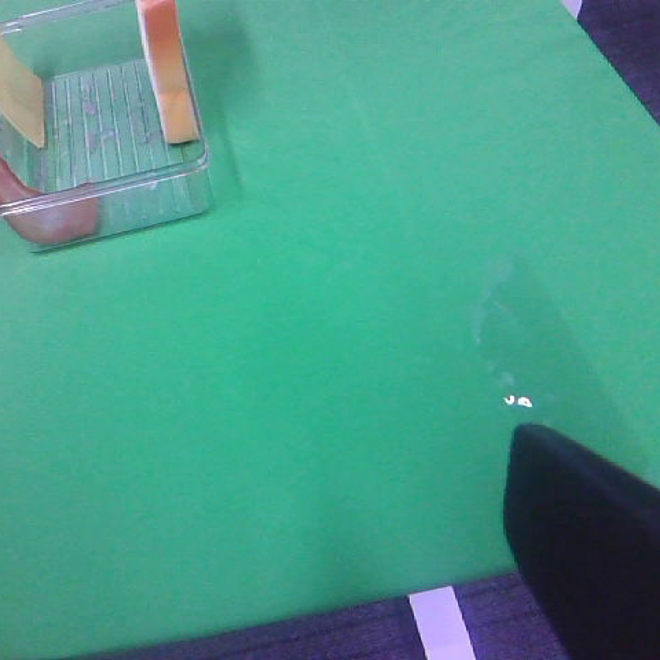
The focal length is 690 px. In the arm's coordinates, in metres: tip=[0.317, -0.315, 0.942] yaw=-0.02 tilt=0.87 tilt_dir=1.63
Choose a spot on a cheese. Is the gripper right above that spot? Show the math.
Cheese: at (160, 28)
Where the gripper would land: (264, 606)
Error right in the image ~ -0.051 m
Error up in the image ~ 0.295 m
Image right, in the arm's axes = (cos(yaw), sin(yaw)) = (cos(-0.02), sin(-0.02)) = (1.000, -0.020)
Image up, in the arm's axes = (-sin(yaw), cos(yaw)) = (0.020, 1.000)
Move = error right * image right + error up * image up = -0.051 * (1.000, -0.020) + 0.295 * (0.020, 1.000) = (-0.045, 0.296) m
Target = tip + move = (0.317, -0.315) + (-0.045, 0.296) = (0.272, -0.019) m
Distance to move = sqrt((-0.045)**2 + 0.296**2) = 0.299 m
Lined up (within 0.02 m)? 0.299 >= 0.02, so no
